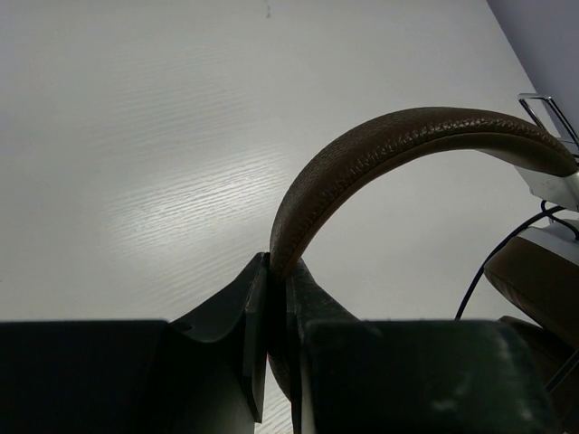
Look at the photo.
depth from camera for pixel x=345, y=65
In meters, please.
~0.424m
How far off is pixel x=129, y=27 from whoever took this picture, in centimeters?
~32.2cm
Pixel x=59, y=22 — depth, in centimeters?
~29.7cm
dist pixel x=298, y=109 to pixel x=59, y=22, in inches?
~8.8in
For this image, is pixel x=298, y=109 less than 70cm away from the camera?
yes
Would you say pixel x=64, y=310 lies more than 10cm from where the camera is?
yes
